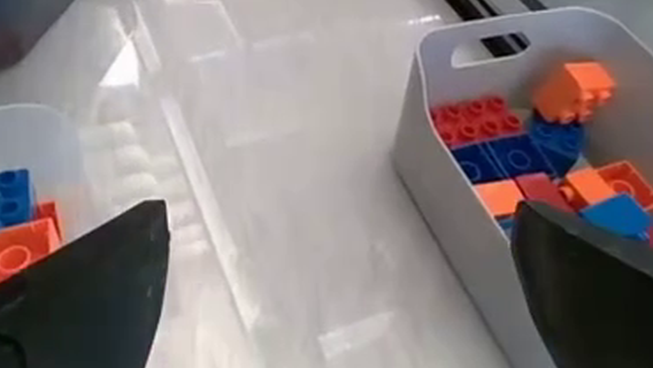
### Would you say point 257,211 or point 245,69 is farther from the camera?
point 245,69

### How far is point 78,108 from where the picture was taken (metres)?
0.341m

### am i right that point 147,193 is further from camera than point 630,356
yes

